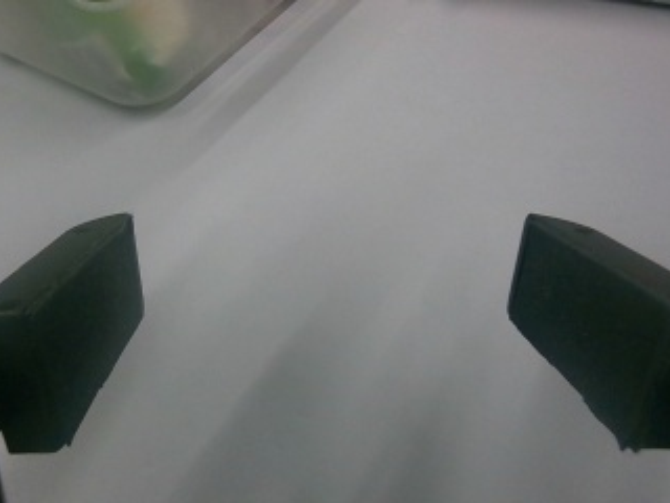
### Assess if the spot at pixel (132, 36) is at a larger distance from the camera than the spot at pixel (604, 304).
yes

### Assess if the spot at pixel (315, 407) is at a larger distance from the camera than the spot at pixel (124, 86).
no

### Along the viewing direction, how far away is the spot at pixel (329, 242)?
15.6 centimetres

### How far is the spot at pixel (124, 86) from the spot at pixel (604, 304)?
18.4 centimetres

### What is the true 3D distance from the spot at pixel (329, 242) to the spot at pixel (132, 36)?
10.7 centimetres

### What distance is the spot at pixel (107, 34) from the camera at?
15.8 centimetres

### What's the depth to the spot at pixel (482, 158)?
17.7 centimetres

### Based on this photo, what's the distance between the spot at pixel (315, 407) and the spot at pixel (482, 158)?
11.2 centimetres

